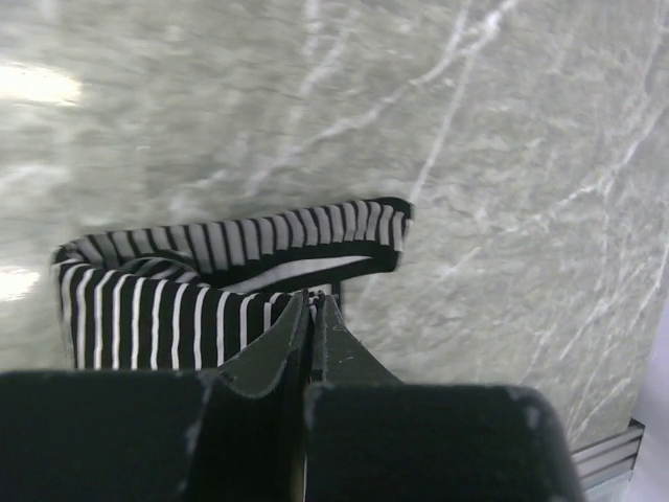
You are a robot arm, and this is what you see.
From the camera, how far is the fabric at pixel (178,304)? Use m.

0.182 metres

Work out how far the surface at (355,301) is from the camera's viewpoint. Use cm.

30.1 centimetres

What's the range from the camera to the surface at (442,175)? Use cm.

30.7 centimetres

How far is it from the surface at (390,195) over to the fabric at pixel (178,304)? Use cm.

16.7 centimetres

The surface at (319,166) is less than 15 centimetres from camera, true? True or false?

False

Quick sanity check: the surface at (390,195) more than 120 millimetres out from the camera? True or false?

True

